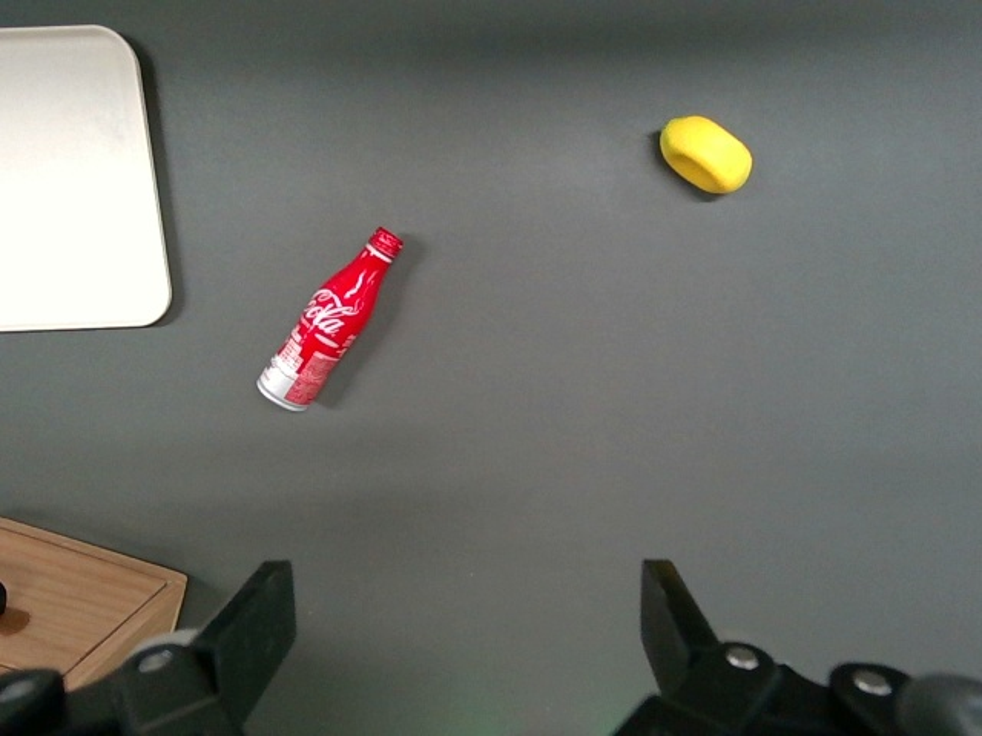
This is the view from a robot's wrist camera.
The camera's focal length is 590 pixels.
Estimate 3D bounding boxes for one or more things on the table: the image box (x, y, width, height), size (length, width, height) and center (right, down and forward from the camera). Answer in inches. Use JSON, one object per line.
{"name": "yellow object", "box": [660, 115, 92, 80], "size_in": [3.1, 1.9, 2.2], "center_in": [7.3, -7.4, 20.7]}
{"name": "red bottle", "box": [256, 228, 146, 183], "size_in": [7.2, 2.0, 2.2], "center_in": [-5.6, -1.9, 21.7]}

